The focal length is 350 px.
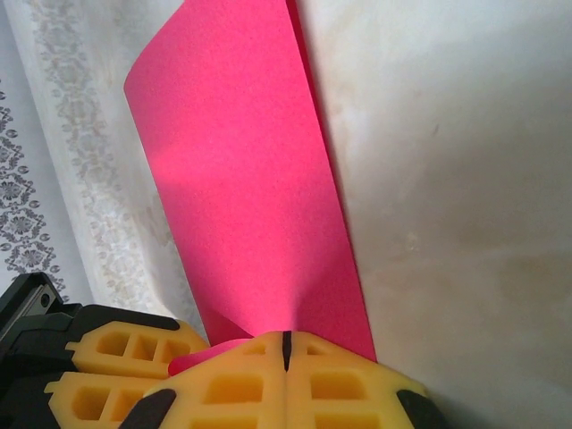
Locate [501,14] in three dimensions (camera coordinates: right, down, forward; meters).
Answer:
(0.025, -0.024, 0.040)

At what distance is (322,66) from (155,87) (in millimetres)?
80

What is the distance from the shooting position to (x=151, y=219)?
0.18m

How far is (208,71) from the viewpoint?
9.3 centimetres

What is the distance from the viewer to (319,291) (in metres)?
0.08

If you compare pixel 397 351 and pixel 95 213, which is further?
pixel 95 213

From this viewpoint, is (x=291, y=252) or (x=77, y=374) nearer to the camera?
(x=291, y=252)

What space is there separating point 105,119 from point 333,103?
0.615ft

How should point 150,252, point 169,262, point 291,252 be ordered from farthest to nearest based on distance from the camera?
point 150,252 > point 169,262 > point 291,252

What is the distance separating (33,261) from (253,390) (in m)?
0.68

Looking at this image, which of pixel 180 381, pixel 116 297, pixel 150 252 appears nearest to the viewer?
pixel 180 381

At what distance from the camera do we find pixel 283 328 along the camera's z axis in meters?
0.10

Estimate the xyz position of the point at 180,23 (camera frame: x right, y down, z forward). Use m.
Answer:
(-0.029, -0.054, 0.096)

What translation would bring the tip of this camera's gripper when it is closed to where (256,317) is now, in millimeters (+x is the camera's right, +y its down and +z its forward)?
(-10, -3, 20)

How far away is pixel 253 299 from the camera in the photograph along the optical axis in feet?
0.37

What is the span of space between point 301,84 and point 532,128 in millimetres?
41

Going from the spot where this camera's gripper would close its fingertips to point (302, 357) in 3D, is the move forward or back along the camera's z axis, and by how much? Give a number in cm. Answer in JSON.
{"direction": "back", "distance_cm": 1.8}

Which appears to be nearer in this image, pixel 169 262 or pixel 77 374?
pixel 77 374

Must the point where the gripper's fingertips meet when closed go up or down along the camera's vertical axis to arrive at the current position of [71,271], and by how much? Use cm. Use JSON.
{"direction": "down", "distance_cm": 6.1}

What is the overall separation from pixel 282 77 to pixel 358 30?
0.02 m

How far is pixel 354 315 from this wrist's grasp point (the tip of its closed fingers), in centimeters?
2.7

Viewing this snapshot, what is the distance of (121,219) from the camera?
24.4 centimetres

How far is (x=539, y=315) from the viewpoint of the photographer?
0.150 feet

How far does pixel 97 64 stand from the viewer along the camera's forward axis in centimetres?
18.8

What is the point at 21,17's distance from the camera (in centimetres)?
40.0

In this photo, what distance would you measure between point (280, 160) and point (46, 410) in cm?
10.7

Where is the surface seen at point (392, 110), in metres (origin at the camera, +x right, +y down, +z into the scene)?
(0.017, -0.017, 0.055)
